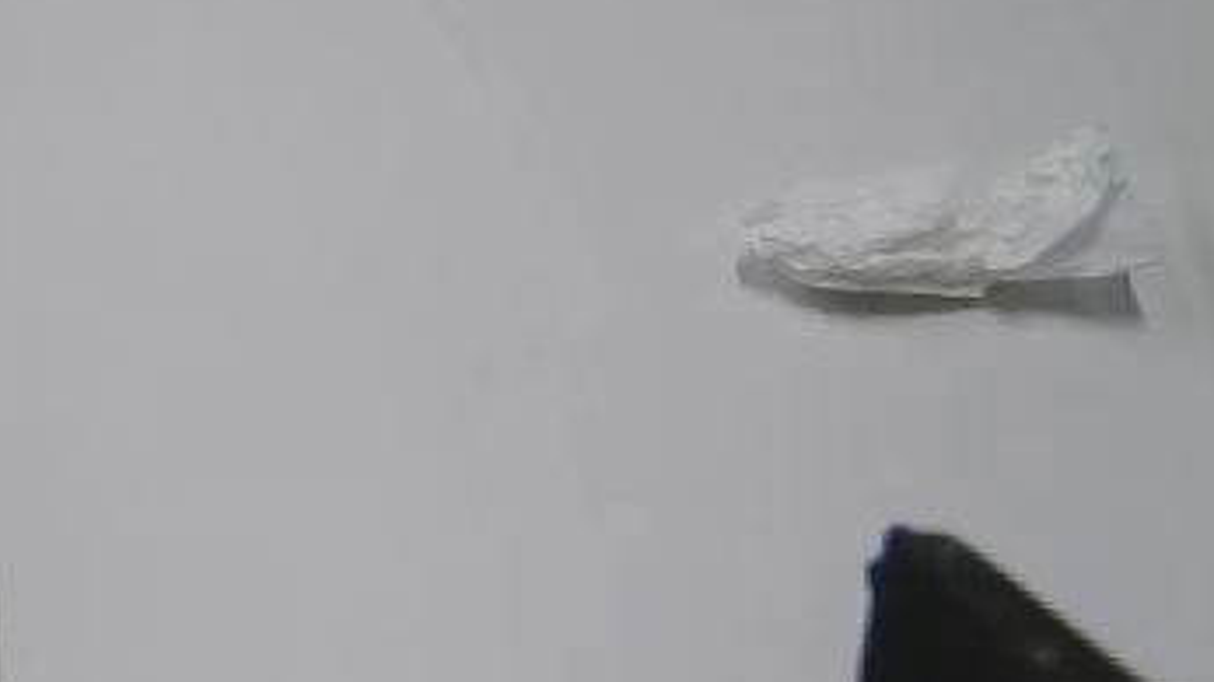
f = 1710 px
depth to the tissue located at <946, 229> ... 45.5 centimeters.
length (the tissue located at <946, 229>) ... 9.9 centimeters.
